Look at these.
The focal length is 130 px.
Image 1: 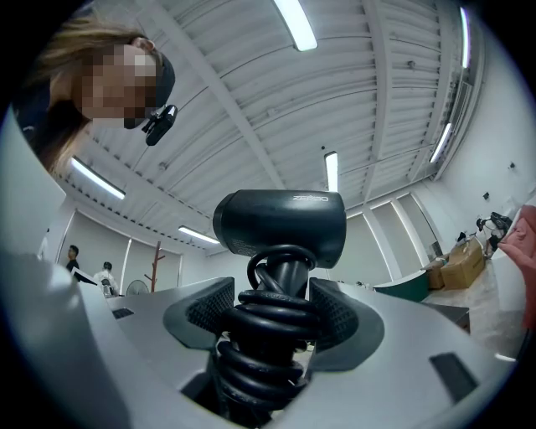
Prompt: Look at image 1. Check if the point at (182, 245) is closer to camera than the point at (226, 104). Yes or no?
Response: no

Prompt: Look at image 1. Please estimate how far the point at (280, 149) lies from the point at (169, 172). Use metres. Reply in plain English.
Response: Somewhere around 2.19 meters.

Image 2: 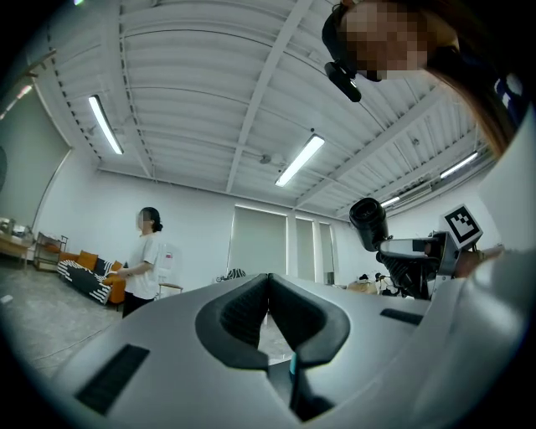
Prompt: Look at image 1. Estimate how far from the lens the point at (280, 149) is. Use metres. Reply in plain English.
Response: Depth: 2.13 meters.

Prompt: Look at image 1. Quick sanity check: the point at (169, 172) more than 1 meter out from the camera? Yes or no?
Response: yes

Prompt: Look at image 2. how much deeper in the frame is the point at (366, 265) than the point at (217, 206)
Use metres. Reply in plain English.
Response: It's 1.26 meters farther away.

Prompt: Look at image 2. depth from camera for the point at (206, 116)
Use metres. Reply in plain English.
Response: Approximately 1.67 meters.

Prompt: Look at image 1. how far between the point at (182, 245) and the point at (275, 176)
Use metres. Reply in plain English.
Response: Straight line: 4.91 meters.

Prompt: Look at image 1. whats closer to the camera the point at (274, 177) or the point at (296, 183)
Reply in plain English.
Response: The point at (274, 177) is nearer.

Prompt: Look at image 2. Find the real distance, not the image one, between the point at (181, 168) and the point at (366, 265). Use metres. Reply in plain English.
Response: The distance is about 7.93 meters.

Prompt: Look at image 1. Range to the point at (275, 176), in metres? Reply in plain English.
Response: Depth: 2.29 meters.

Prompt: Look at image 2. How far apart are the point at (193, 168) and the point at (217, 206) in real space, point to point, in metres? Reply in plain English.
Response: roughly 1.23 meters

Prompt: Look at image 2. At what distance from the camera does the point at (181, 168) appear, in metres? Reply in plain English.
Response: Roughly 2.80 meters from the viewpoint.

